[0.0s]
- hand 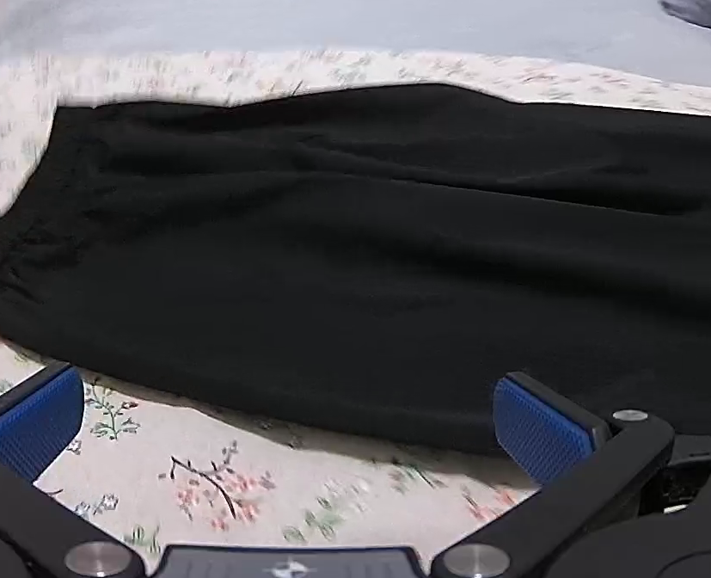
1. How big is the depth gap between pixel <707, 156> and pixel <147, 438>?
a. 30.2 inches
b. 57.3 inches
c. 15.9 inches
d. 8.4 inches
d. 8.4 inches
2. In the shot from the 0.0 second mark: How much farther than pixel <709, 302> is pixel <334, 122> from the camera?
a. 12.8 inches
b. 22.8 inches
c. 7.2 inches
c. 7.2 inches
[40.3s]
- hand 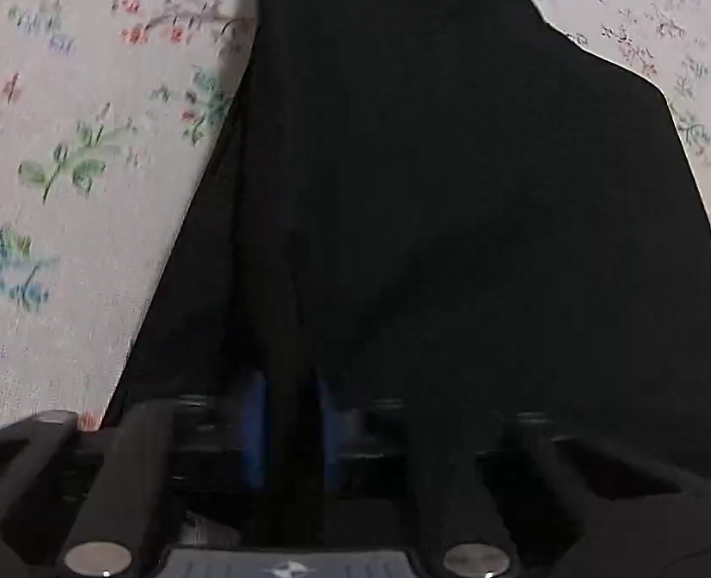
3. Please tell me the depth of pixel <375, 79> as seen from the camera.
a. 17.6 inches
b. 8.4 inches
b. 8.4 inches
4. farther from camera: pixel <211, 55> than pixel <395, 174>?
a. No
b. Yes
b. Yes
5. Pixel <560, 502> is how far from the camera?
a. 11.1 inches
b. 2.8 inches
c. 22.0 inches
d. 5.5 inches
b. 2.8 inches
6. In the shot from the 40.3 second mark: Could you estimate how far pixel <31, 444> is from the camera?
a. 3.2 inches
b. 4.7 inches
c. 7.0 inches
a. 3.2 inches
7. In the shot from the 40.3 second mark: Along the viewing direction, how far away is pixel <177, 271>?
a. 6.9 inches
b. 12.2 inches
a. 6.9 inches
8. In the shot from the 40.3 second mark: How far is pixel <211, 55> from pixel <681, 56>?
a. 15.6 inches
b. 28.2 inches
a. 15.6 inches
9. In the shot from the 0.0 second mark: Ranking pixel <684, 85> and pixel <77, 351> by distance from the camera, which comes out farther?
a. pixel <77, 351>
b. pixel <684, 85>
b. pixel <684, 85>
